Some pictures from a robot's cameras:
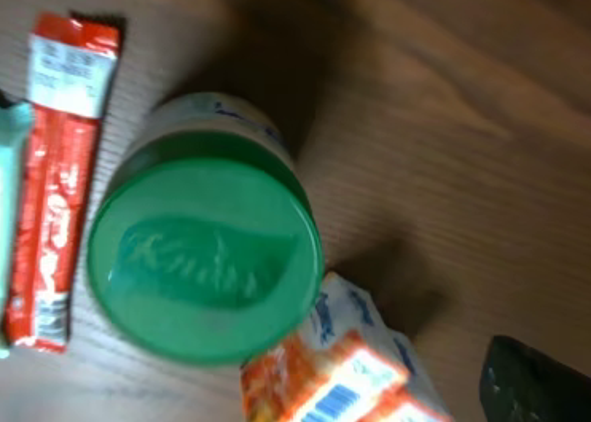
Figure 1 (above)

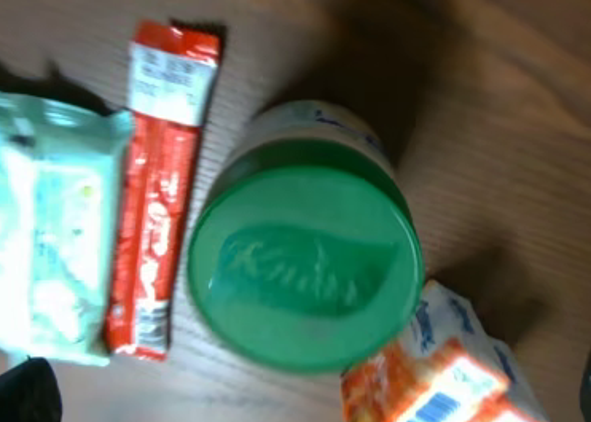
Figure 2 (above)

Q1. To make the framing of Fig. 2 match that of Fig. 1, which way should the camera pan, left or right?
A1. right

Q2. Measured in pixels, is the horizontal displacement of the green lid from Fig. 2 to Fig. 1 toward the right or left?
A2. left

